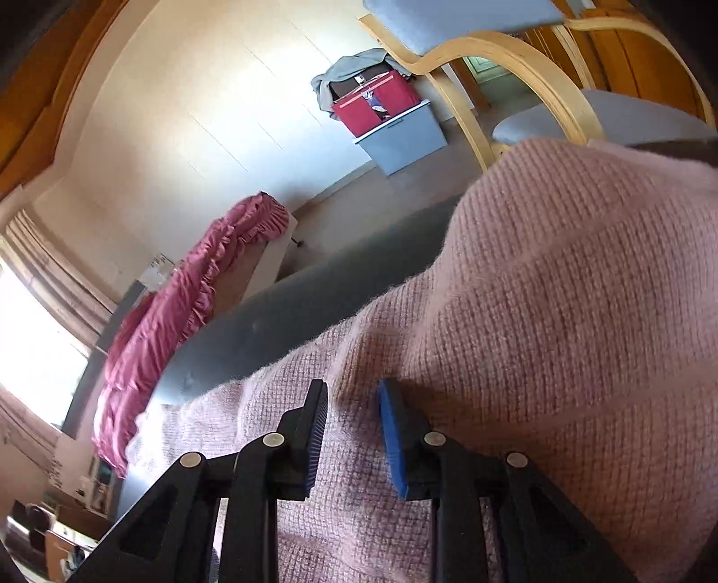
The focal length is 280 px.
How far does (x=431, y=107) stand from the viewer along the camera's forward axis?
1.519 meters

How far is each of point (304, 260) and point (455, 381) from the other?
162.2cm

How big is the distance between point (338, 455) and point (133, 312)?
2.588 meters

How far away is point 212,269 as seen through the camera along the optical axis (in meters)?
1.043

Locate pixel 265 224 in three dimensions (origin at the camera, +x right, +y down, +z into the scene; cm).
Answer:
(-50.0, -48.9, 144.0)

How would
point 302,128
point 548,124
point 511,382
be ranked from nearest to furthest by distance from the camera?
point 511,382 < point 548,124 < point 302,128

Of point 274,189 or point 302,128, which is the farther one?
point 274,189

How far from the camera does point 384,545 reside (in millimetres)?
76

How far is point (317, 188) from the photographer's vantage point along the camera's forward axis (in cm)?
211.2

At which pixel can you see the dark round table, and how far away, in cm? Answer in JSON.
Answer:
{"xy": [314, 305], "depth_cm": 22.3}

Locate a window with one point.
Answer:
(32, 341)

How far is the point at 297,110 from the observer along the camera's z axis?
1621 millimetres

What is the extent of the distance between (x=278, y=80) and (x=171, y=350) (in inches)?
76.11

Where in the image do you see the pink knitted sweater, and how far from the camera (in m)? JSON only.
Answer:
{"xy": [539, 314], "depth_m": 0.081}

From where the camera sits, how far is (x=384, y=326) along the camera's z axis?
12.9 centimetres

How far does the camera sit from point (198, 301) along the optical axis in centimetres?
93.4

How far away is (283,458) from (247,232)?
4.680 feet

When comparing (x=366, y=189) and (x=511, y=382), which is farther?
(x=366, y=189)

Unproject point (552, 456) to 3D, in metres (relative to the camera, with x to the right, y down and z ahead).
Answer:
(0.068, 0.050, 0.067)

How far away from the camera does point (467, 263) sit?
0.106 metres
